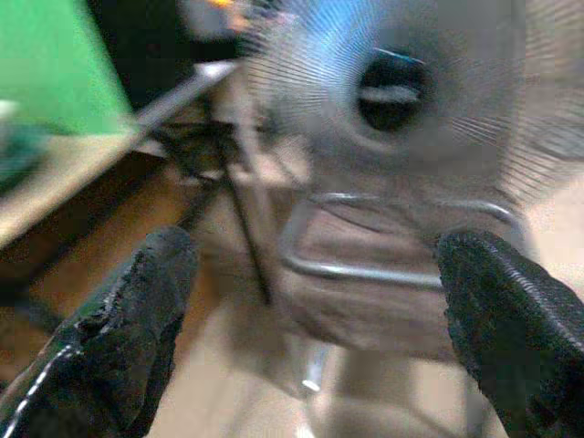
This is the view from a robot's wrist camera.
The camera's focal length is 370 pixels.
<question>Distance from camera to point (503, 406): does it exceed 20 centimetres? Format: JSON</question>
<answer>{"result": false}</answer>
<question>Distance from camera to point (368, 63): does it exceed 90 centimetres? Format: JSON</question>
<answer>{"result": false}</answer>
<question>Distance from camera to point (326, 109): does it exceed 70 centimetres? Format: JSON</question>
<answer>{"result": false}</answer>
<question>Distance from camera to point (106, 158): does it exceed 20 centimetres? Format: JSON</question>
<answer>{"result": true}</answer>
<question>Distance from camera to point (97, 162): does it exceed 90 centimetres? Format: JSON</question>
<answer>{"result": false}</answer>
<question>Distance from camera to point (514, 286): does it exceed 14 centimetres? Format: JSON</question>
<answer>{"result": false}</answer>
